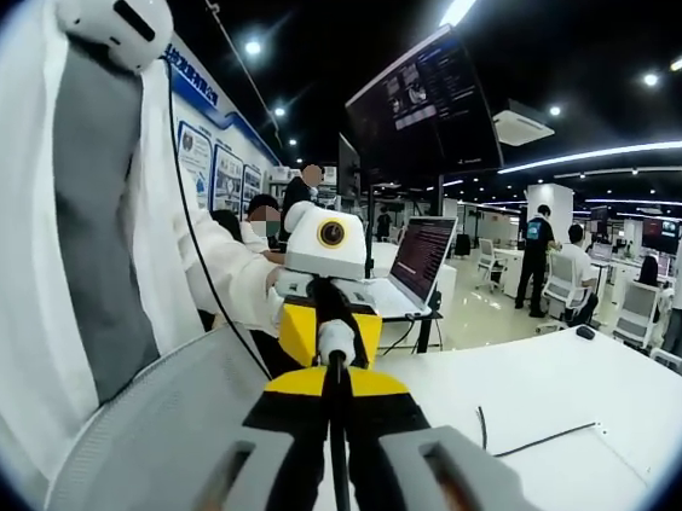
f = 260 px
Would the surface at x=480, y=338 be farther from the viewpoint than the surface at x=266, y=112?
no
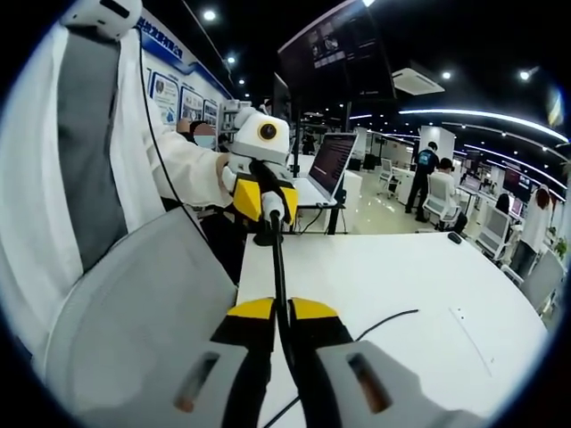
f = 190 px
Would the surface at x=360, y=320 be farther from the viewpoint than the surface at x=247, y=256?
no
